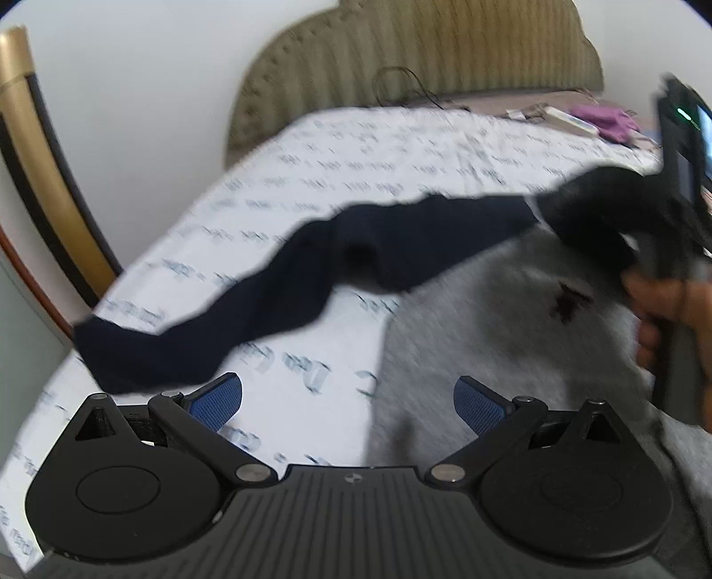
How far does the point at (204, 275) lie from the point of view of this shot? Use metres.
0.311 metres

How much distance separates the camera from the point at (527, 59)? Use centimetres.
95.1 centimetres

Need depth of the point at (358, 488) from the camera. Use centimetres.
5.7 centimetres

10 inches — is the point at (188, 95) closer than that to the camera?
No

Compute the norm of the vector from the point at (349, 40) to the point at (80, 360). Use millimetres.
911 millimetres

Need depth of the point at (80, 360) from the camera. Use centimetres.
24.5 centimetres

